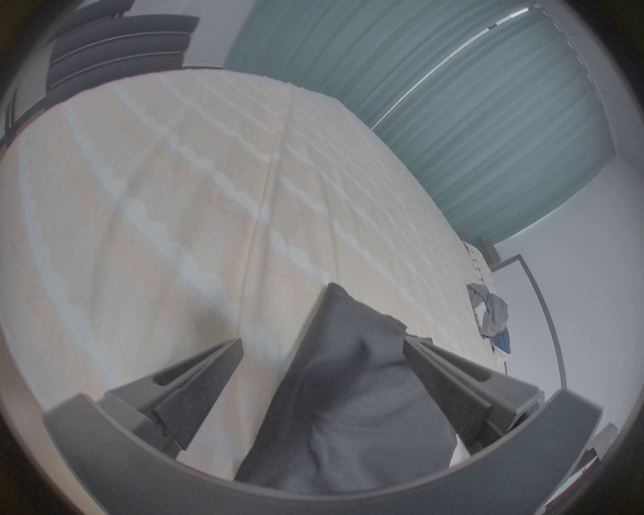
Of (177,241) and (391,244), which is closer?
(177,241)

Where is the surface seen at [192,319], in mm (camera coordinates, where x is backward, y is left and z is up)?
(-86, 76, -37)

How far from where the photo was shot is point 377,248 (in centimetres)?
24.9

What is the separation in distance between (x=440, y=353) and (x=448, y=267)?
575 millimetres

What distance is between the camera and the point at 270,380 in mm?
95

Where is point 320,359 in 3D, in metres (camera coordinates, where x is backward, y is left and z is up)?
(-0.107, 0.000, -0.068)

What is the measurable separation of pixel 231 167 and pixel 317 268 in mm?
134

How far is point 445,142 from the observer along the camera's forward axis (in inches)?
40.34

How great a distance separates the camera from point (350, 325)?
0.132 meters

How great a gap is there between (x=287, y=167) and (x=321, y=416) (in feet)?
0.822

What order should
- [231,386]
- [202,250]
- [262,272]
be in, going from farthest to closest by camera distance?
[262,272] → [202,250] → [231,386]

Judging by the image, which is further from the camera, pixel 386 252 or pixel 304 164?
pixel 386 252

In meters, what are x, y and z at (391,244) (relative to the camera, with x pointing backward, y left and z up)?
(-0.286, -0.122, 0.022)

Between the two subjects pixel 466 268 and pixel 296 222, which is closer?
pixel 296 222

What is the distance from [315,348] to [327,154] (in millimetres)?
320

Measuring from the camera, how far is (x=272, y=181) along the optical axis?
6.91 inches

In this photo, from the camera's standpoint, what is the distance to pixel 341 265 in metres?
0.185

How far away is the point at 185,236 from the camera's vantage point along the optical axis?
0.103 meters

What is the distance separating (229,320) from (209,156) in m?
0.158

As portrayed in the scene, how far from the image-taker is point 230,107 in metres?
0.197

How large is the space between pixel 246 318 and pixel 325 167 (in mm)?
256

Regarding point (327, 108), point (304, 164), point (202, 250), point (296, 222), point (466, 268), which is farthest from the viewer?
point (466, 268)

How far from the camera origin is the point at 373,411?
0.107 metres
